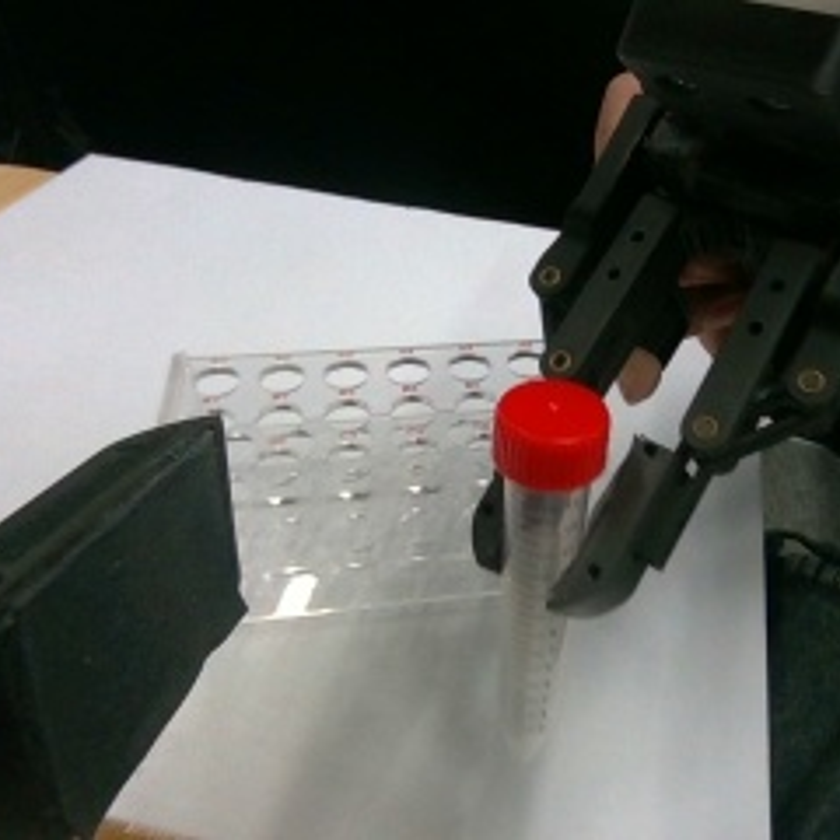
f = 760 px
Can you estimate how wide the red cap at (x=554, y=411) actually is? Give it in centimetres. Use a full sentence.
In reality, the red cap at (x=554, y=411) is 2.0 cm wide.
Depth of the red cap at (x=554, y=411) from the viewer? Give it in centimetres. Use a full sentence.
The estimated depth of the red cap at (x=554, y=411) from the camera is 13.7 cm.
